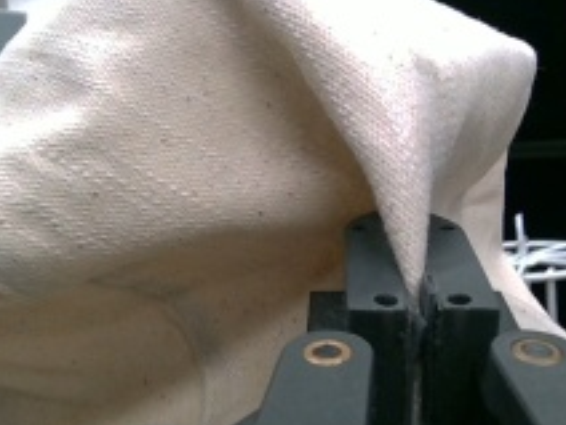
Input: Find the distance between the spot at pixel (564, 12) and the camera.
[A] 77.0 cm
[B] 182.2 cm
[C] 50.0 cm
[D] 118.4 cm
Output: D
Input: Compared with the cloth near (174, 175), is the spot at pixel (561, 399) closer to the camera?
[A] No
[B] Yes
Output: B
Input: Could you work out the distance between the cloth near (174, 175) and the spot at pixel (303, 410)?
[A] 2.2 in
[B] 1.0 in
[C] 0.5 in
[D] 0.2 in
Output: A
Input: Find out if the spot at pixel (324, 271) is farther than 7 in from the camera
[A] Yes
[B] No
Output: B
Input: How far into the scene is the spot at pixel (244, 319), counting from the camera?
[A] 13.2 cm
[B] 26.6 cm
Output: A
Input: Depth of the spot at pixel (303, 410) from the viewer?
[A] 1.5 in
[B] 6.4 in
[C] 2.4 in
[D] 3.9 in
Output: C
